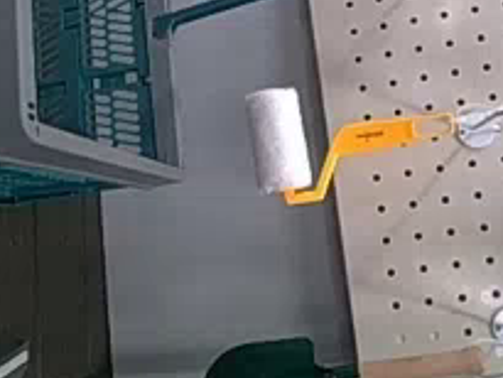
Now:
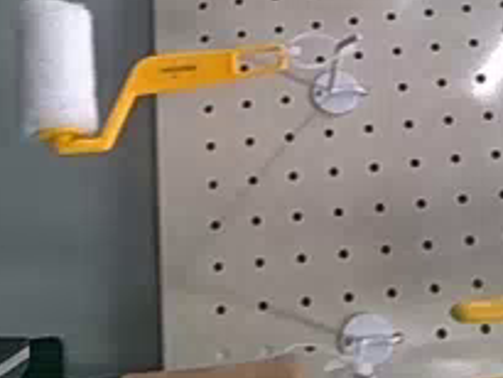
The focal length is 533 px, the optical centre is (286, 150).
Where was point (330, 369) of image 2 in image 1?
[501, 355]
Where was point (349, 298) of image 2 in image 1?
[497, 294]
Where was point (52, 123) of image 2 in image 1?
[287, 184]
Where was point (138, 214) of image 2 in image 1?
[315, 229]
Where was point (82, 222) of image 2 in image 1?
[271, 235]
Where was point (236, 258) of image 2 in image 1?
[405, 266]
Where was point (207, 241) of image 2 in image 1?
[381, 253]
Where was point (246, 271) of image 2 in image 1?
[413, 275]
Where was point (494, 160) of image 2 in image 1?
out of view
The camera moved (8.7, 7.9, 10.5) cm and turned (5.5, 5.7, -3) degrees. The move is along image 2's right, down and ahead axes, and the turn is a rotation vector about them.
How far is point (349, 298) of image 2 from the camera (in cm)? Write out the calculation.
Match in image 1: (497, 294)
Lens distortion: small
With the camera's turn undone = (497, 294) rotated by (-5.5, -5.7, 3) degrees = (434, 354)
Shift in x = 434 - 349 = 85 px
Pixels from centre = 434 - 286 = 148 px
Depth = (focal length * move right - pixels from centre * move ahead) / shift = (533 * 8.7 - 148 * 10.5) / 85 = (4637.1 - 1554) / 85 = 3083.1 / 85 = 36.3 cm
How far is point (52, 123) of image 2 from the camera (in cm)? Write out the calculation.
Match in image 1: (287, 184)
Lens distortion: small
With the camera's turn undone = (287, 184) rotated by (-5.5, -5.7, 3) degrees = (230, 235)
Shift in x = 230 - 52 = 178 px
Pixels from centre = 230 - 286 = -56 px
Depth = (focal length * move right - pixels from centre * move ahead) / shift = (533 * 8.7 - (-56) * 10.5) / 178 = (4637.1 - (-588)) / 178 = 5225.1 / 178 = 29.4 cm
